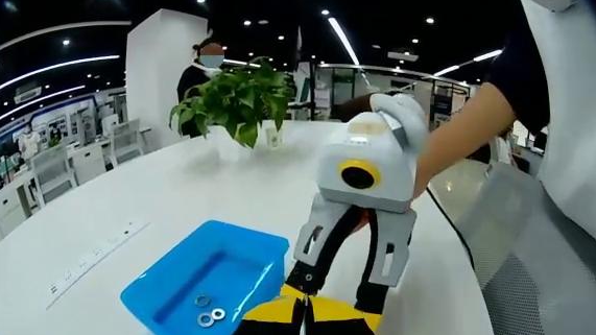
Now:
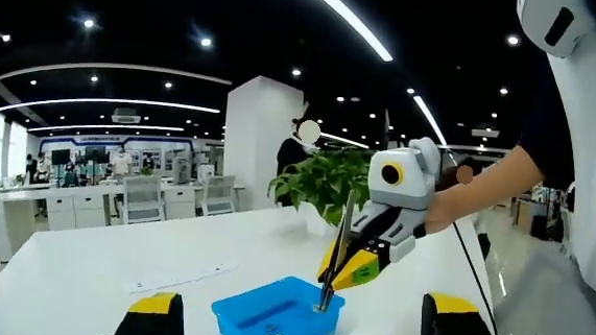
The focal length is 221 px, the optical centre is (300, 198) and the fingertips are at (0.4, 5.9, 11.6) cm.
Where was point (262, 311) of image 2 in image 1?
[185, 281]
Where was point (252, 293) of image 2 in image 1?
[166, 261]
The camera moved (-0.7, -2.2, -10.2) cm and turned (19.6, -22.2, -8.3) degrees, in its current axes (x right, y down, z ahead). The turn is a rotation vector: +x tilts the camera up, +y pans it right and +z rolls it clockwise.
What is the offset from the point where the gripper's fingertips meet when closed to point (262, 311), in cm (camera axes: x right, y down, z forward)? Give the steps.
Match in image 1: (185, 281)
Lens distortion: too large to triangulate
Depth by eye ~ 33.2 cm
Right of the camera ~ -6.4 cm
Down from the camera ~ 19.0 cm
Offset = (right, down, depth) - fingertips = (-6.4, 19.0, 33.2) - (0.4, 5.9, 11.6) = (-6.8, 13.1, 21.6) cm
Between the fingers? no
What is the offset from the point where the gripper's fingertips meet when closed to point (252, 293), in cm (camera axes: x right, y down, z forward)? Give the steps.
Match in image 1: (166, 261)
Lens distortion: too large to triangulate
Depth by eye ~ 32.1 cm
Right of the camera ~ -7.7 cm
Down from the camera ~ 15.2 cm
Offset = (right, down, depth) - fingertips = (-7.7, 15.2, 32.1) - (0.4, 5.9, 11.6) = (-8.1, 9.3, 20.5) cm
Between the fingers? no
